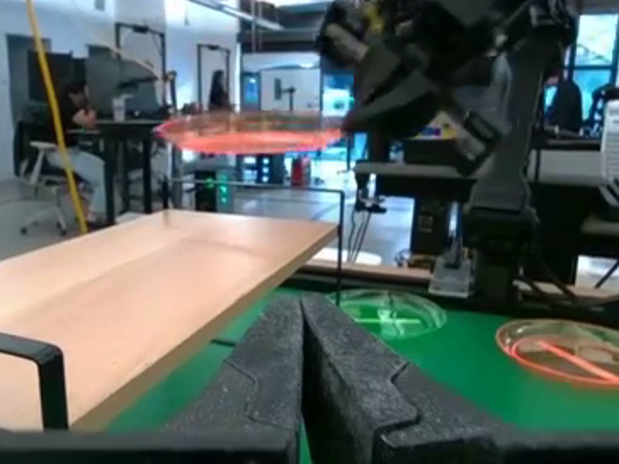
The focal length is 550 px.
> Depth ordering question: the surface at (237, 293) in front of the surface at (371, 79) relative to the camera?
yes
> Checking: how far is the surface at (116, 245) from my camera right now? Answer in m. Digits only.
0.435
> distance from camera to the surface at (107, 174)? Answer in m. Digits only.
3.946
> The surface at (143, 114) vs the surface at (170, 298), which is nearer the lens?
surface at (170, 298)
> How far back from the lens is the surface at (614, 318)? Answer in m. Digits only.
0.698
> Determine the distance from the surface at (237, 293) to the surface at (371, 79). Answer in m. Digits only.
0.217
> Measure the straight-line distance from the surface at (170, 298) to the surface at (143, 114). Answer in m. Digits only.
4.072
